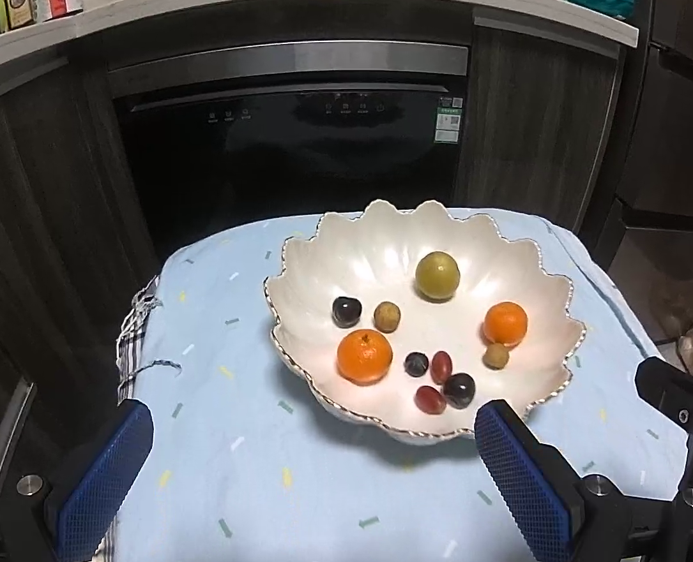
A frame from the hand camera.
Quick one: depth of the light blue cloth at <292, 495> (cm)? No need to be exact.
25 centimeters
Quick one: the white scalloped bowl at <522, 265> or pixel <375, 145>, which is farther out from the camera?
pixel <375, 145>
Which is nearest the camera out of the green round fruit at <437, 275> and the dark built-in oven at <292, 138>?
the green round fruit
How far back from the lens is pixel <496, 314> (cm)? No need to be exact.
34 centimeters
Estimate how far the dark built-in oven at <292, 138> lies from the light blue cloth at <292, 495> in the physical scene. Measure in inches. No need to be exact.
21 inches
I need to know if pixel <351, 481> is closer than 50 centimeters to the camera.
yes
